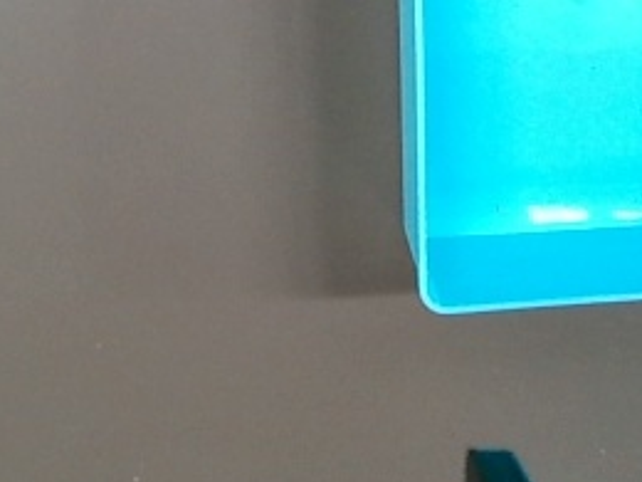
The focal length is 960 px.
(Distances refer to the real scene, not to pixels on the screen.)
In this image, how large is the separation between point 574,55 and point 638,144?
7.3 cm

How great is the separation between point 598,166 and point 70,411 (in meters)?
0.379

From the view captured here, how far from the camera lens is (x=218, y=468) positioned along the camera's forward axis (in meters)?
0.660

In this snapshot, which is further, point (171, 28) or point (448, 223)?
point (448, 223)

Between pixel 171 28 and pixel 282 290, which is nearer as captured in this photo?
pixel 171 28

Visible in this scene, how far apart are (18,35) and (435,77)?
259 mm

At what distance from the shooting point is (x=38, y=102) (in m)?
0.576

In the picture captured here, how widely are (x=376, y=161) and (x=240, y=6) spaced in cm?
13.0

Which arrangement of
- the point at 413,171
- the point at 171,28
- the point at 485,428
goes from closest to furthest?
the point at 413,171, the point at 171,28, the point at 485,428

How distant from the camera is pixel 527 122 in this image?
61.0 cm

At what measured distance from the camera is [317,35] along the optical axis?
1.903ft

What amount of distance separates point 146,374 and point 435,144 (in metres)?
0.240

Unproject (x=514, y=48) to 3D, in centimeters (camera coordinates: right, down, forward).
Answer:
(12.1, -12.1, 59.5)

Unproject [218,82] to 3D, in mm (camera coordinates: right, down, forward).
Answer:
(-64, -98, 583)

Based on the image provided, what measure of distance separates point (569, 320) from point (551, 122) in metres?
0.133

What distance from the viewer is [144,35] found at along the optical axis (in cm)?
57.0

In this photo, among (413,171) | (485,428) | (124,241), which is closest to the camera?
(413,171)

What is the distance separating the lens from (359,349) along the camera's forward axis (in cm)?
64.4

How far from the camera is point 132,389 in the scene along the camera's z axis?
637 millimetres

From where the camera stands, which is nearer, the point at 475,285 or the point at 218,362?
the point at 475,285

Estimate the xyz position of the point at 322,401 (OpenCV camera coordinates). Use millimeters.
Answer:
(0, 104, 653)

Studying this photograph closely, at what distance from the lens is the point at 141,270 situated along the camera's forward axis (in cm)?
61.4

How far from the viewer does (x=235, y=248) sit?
61.6cm
